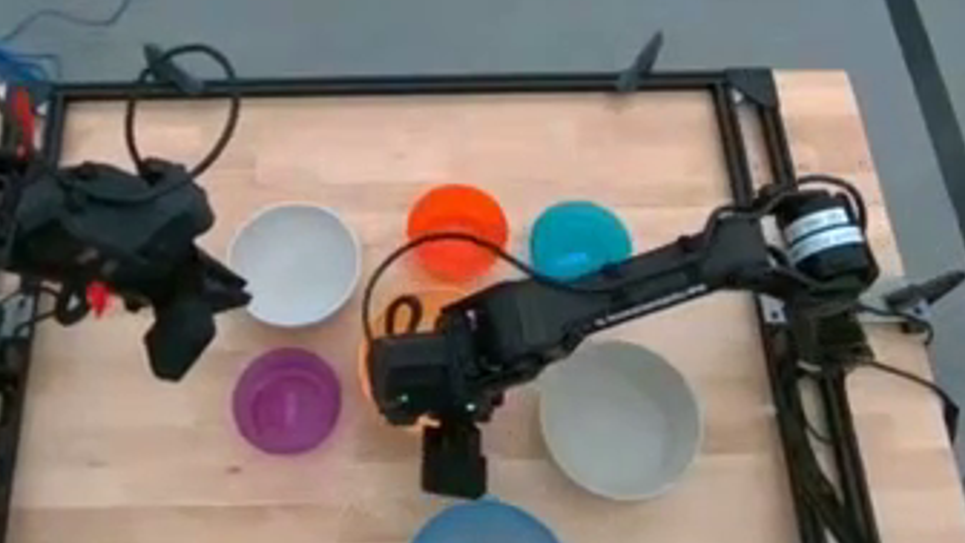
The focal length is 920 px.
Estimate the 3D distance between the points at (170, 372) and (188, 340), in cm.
3.4
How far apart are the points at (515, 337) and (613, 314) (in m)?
0.078
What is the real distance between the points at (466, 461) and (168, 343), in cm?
32.8
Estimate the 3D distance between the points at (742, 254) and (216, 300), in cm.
40.7
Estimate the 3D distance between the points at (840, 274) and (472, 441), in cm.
36.2
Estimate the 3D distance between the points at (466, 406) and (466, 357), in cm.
9.7
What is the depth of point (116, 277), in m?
0.679
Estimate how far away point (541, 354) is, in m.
0.742
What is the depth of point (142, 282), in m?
0.693
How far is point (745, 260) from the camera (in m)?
0.667
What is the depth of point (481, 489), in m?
0.842
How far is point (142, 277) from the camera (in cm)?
69.1
